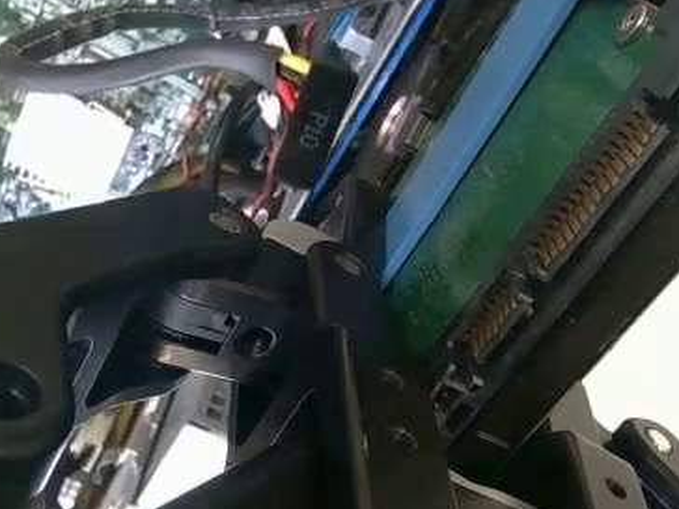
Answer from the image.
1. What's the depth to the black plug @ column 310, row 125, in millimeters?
About 128 mm.
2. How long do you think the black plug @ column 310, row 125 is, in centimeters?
About 2.3 cm.
